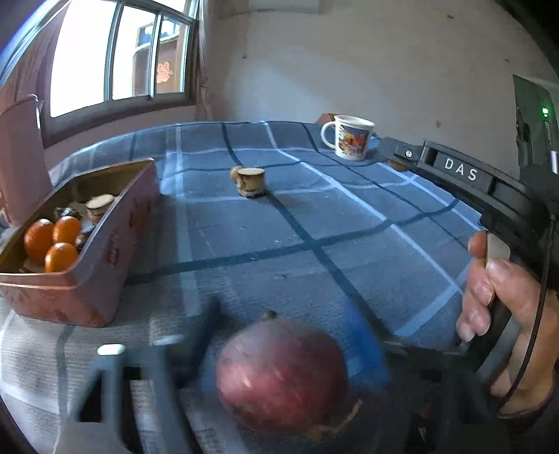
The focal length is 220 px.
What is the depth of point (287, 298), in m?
0.136
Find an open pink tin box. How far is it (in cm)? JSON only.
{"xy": [105, 244], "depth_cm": 10.5}
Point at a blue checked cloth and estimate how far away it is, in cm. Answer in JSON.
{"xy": [280, 238], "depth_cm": 18.8}
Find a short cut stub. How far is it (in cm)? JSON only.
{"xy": [250, 180], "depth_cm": 23.7}
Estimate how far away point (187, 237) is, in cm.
17.3
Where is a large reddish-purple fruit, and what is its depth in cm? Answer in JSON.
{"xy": [283, 374], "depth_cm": 5.8}
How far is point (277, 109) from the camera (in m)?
2.222
